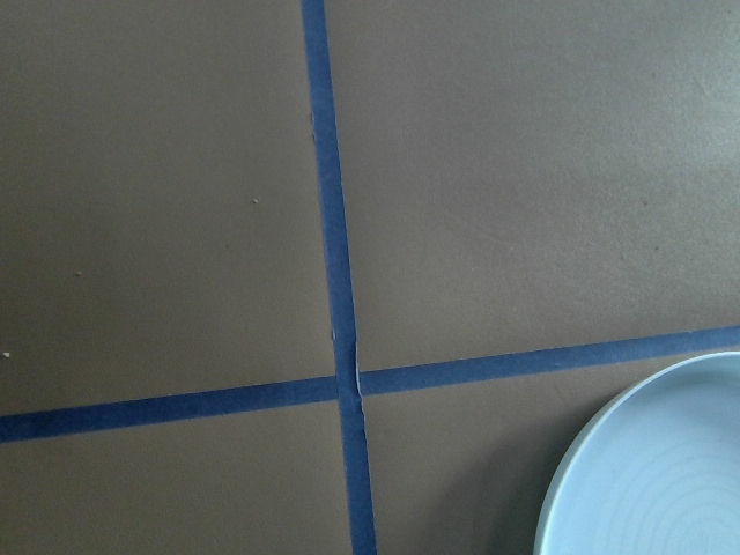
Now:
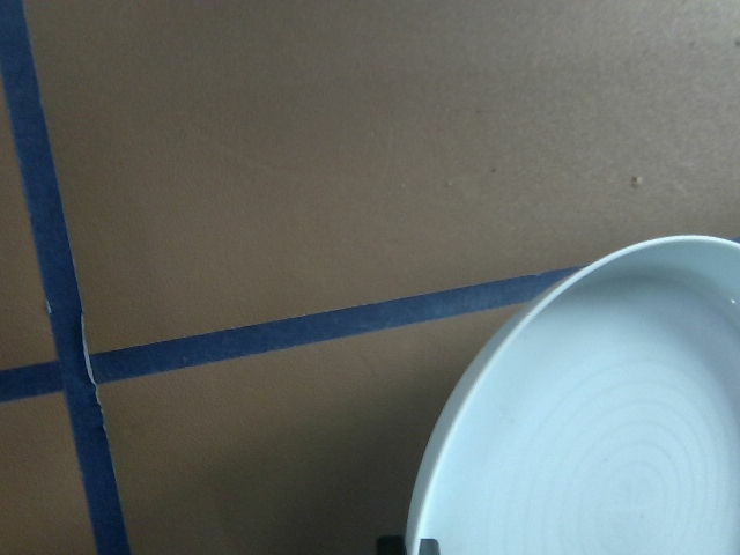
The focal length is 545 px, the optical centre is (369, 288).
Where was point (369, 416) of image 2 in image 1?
[560, 439]
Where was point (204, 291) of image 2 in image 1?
[443, 329]
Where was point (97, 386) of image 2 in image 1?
[362, 398]
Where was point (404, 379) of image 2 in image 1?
[587, 410]
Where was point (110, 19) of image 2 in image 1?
[391, 127]
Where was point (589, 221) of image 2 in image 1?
[730, 292]
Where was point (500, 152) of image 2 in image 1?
[661, 234]
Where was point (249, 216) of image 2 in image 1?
[478, 274]
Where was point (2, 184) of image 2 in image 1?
[309, 241]
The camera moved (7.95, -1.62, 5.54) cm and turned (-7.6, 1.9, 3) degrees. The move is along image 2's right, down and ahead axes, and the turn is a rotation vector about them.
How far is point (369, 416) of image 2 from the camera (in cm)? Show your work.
Same point in image 1: (560, 439)
Lens distortion: small
Corrected for the turn = (560, 439) rotated by (7.6, -1.9, -3) degrees = (541, 353)
Shift in x = 541 − 369 = 172 px
Pixels from centre = 541 − 369 = 172 px
Depth = (focal length × move right − pixels from centre × move ahead) ÷ shift = (545 × 7.95 − 172 × 5.54) ÷ 172 = (4332.75 − 952.88) ÷ 172 = 3379.87 ÷ 172 = 19.7 cm
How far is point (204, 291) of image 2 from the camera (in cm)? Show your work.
Same point in image 1: (443, 329)
Lens distortion: small
Corrected for the turn = (443, 329) rotated by (7.6, -1.9, -3) degrees = (425, 253)
Shift in x = 425 − 204 = 221 px
Pixels from centre = 425 − 369 = 56 px
Depth = (focal length × move right − pixels from centre × move ahead) ÷ shift = (545 × 7.95 − 56 × 5.54) ÷ 221 = (4332.75 − 310.24) ÷ 221 = 4022.51 ÷ 221 = 18.2 cm
